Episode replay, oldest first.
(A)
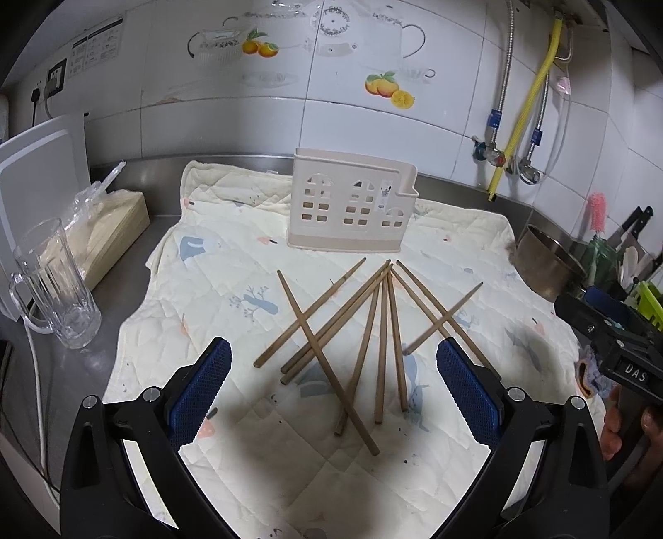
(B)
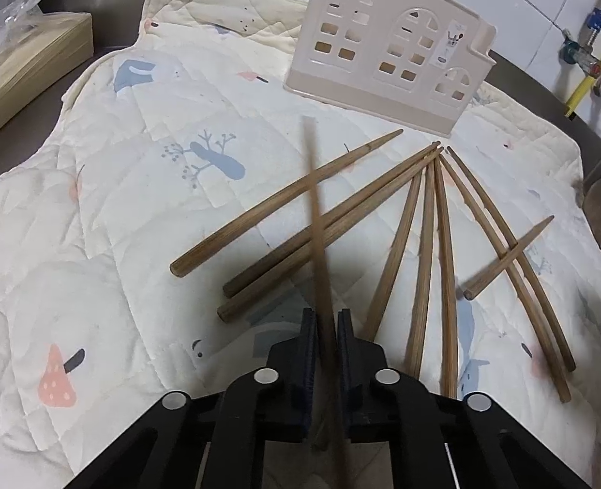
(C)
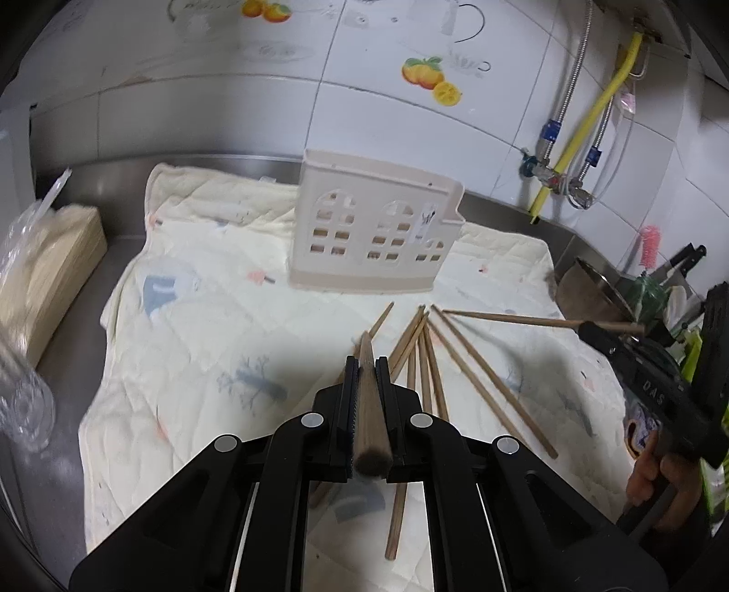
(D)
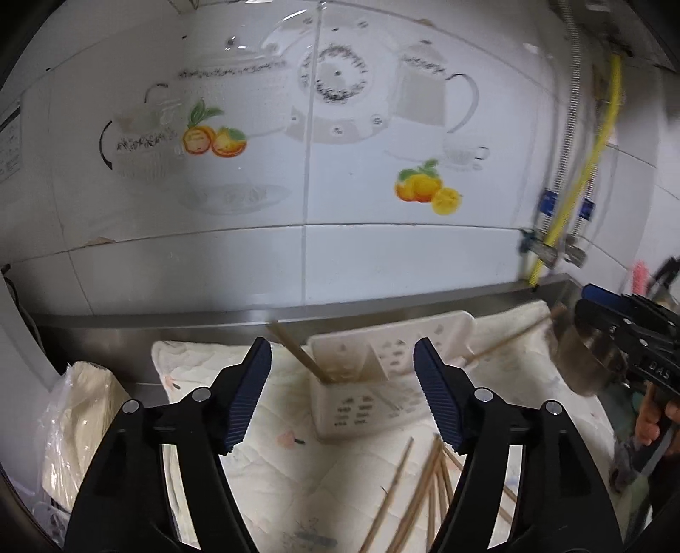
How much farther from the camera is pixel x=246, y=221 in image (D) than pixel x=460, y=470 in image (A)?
10.7 cm.
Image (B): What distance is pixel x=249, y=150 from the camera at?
Approx. 19.3 cm.
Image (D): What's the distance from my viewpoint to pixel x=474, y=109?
Approx. 24.3 cm.
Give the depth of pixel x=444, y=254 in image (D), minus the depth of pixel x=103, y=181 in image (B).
20.3 cm.
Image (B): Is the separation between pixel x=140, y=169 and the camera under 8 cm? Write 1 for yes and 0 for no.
0
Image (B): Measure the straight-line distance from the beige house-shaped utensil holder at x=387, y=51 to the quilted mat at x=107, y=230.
Approx. 25.5 cm.
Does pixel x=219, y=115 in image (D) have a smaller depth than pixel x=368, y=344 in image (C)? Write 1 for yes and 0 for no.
1
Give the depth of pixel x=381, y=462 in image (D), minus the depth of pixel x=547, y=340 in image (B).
10.9 cm.
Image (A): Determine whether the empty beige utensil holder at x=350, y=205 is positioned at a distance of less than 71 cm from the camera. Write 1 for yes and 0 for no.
1
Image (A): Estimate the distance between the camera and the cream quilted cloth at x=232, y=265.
Approx. 33.0 cm.
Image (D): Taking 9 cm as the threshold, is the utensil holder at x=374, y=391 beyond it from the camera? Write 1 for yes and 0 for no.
1
